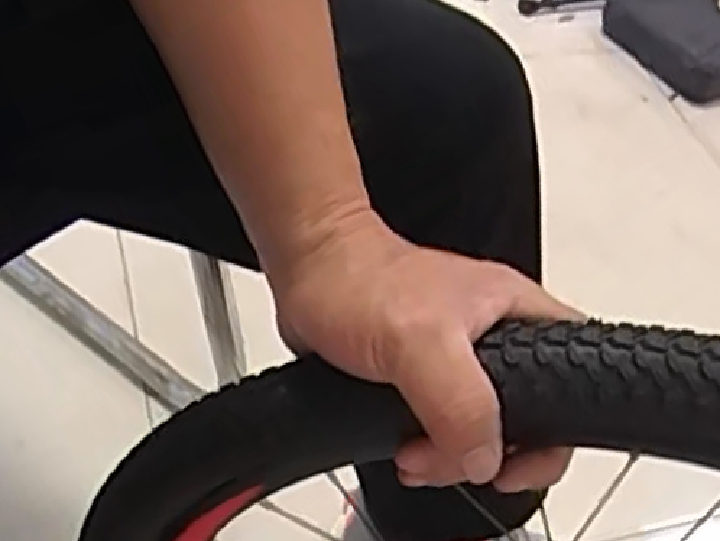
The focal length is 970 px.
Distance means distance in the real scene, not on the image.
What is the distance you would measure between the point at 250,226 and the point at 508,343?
119 millimetres

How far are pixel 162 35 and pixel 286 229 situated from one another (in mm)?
94

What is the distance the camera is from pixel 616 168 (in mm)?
1442

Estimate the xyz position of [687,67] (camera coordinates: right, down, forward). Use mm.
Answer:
(487, -300, 1449)

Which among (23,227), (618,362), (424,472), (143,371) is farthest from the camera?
(143,371)

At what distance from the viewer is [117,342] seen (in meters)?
1.001

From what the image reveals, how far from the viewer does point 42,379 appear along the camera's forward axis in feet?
3.405

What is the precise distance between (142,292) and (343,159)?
728 mm

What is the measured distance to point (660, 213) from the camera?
4.538 ft

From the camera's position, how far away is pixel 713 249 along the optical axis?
132.1cm

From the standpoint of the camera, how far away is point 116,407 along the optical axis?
41.00 inches

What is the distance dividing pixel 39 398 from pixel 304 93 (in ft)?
2.405

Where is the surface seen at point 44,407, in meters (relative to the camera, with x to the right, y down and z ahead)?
(-0.324, 0.143, 1.023)

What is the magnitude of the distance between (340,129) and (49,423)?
0.718 m

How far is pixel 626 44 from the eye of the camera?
152.6cm

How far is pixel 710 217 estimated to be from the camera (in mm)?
1336

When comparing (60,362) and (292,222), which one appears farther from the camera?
(60,362)

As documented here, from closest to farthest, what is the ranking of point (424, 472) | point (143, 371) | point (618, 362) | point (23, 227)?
point (618, 362) < point (424, 472) < point (23, 227) < point (143, 371)

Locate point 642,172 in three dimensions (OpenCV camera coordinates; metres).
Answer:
(0.414, -0.142, 1.419)

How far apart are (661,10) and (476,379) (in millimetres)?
1319

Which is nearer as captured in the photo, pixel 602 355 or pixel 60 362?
pixel 602 355

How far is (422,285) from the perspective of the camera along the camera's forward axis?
37.3 centimetres
